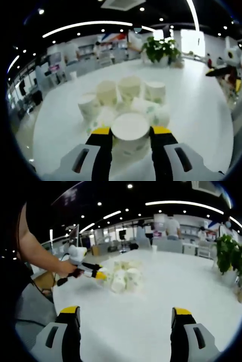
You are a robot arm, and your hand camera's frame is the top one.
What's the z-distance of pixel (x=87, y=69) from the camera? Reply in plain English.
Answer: Judging by eye, pixel (x=87, y=69) is 863 millimetres from the camera.
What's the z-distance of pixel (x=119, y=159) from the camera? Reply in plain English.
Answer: Judging by eye, pixel (x=119, y=159) is 119 millimetres from the camera.
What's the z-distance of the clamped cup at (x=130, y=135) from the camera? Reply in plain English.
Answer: Judging by eye, the clamped cup at (x=130, y=135) is 89 millimetres from the camera.
